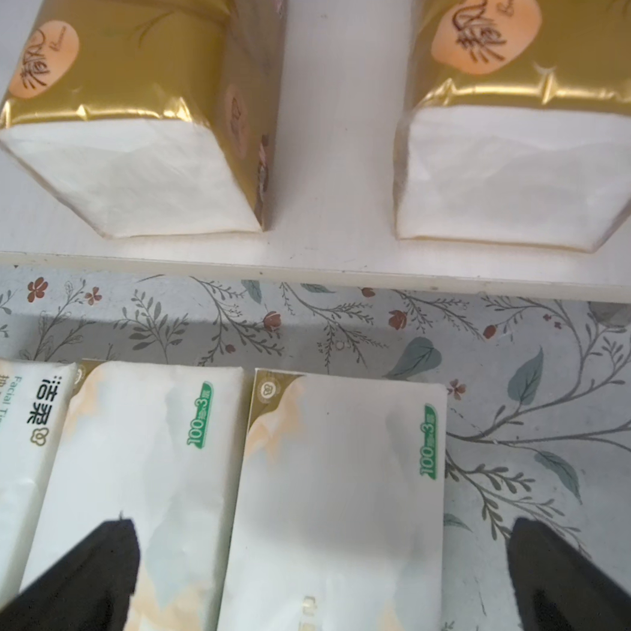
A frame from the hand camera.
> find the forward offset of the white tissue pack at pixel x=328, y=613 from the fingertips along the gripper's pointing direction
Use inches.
1.0 inches
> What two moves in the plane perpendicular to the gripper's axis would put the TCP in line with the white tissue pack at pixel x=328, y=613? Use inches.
right 0.1 inches and down 2.8 inches
